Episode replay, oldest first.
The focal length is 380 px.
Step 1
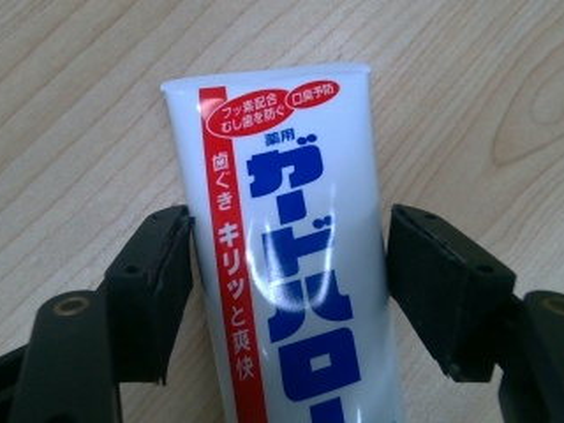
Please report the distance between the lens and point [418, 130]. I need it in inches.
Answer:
4.9 inches
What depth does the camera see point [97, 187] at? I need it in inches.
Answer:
4.4 inches
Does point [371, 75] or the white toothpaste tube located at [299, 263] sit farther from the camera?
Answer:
point [371, 75]
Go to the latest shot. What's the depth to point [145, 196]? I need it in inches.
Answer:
4.4 inches
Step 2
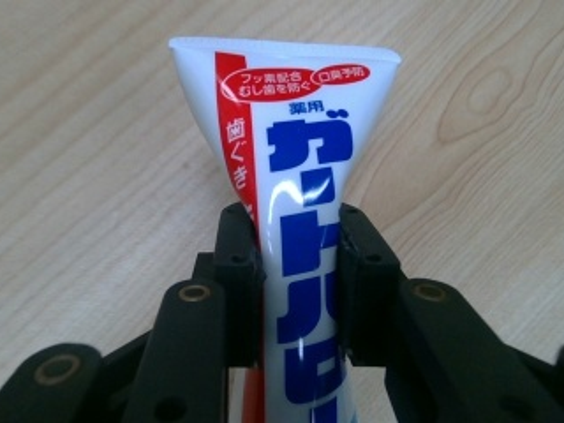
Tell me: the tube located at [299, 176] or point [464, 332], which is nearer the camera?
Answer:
point [464, 332]
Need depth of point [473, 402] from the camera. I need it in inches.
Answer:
1.9 inches
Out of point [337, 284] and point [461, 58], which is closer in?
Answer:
point [337, 284]
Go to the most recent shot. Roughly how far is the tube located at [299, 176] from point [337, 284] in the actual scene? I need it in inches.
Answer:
1.1 inches
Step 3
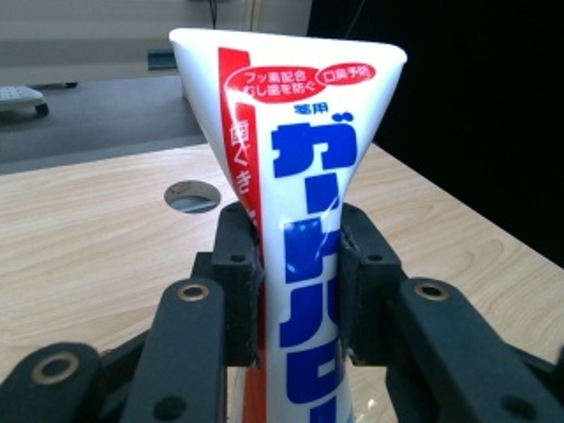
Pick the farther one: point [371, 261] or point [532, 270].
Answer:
point [532, 270]
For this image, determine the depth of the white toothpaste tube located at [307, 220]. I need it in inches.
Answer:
3.5 inches
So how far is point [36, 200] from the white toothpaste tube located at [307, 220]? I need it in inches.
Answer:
11.4 inches
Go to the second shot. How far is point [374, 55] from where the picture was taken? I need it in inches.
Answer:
3.7 inches
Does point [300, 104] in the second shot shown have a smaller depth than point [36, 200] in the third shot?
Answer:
yes
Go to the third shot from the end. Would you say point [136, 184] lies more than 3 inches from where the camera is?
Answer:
yes
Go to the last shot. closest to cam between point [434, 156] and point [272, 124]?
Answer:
point [272, 124]
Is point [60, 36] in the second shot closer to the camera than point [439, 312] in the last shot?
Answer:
no
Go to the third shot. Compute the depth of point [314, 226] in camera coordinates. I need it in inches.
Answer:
3.5 inches
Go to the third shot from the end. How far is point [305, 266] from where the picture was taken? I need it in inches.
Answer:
3.7 inches
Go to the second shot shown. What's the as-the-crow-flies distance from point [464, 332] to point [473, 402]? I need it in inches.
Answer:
0.6 inches
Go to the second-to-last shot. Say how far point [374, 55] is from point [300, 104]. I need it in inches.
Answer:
0.9 inches
